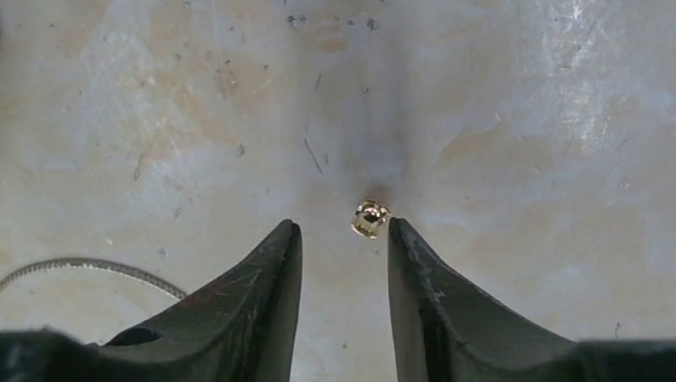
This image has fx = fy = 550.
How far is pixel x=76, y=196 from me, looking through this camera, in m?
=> 0.182 m
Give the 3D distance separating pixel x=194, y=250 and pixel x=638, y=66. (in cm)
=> 14.5 cm
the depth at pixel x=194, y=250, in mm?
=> 186 mm
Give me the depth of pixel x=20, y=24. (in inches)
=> 6.1 in
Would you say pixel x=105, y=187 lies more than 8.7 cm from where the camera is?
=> yes
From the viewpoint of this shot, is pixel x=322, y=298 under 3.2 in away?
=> no
